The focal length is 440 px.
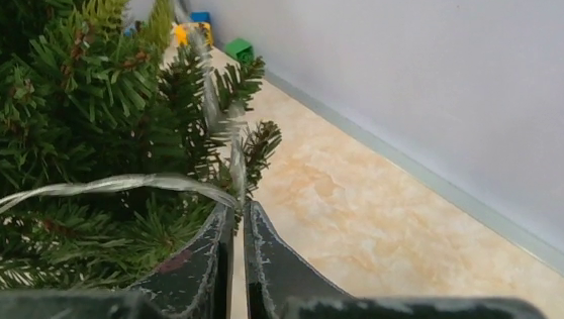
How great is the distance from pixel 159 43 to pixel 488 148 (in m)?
0.385

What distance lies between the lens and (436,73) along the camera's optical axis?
1.491 feet

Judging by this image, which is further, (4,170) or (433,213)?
(433,213)

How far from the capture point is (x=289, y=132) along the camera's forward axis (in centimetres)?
57.5

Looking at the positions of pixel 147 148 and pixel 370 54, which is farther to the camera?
pixel 370 54

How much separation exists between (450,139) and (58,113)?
42.5 cm

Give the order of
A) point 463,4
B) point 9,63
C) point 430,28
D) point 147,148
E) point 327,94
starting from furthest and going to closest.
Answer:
point 327,94 → point 430,28 → point 463,4 → point 147,148 → point 9,63

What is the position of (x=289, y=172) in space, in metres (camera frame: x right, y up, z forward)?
(0.008, -0.015, 0.526)

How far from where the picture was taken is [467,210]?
1.550 feet

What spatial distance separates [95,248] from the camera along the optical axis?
16.3 cm

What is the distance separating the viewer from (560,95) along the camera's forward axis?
36.7 centimetres

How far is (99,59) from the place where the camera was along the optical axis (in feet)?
0.478

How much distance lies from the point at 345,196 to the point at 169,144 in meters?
0.342

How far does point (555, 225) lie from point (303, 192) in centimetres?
24.7

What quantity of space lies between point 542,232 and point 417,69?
20.3 cm

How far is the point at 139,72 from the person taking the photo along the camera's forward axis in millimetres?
152

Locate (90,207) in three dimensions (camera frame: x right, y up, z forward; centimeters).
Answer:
(-7.5, -1.9, 16.6)

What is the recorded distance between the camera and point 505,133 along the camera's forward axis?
427 mm

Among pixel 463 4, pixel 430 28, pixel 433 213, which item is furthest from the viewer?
pixel 433 213

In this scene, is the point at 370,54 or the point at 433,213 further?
the point at 370,54

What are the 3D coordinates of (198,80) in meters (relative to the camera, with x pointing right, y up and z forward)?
(-0.034, 0.033, 0.177)

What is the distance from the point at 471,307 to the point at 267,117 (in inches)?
22.48

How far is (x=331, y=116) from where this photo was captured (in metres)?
0.599
